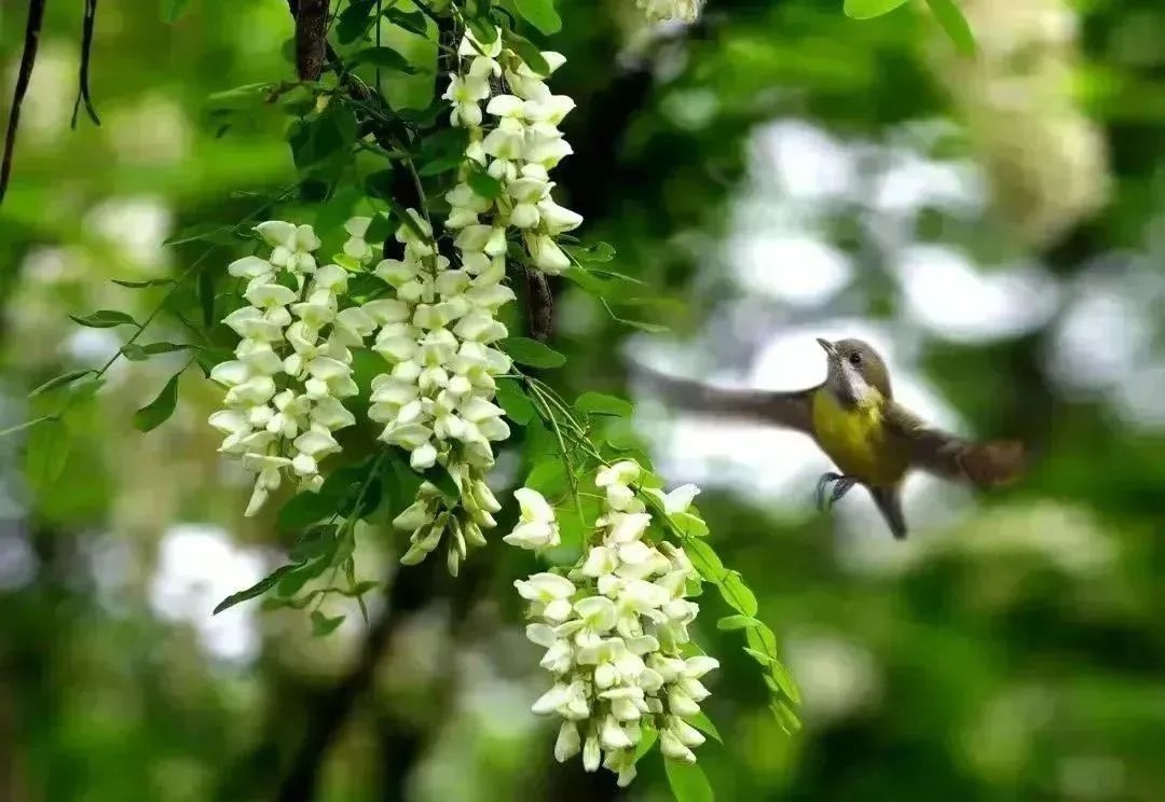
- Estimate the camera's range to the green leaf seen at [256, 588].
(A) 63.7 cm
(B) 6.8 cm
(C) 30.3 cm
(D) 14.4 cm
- A
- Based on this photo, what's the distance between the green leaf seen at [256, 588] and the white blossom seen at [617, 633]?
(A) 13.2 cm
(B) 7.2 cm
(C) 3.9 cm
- A
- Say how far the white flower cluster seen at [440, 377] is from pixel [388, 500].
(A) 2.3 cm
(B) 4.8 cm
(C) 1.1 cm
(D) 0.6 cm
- B
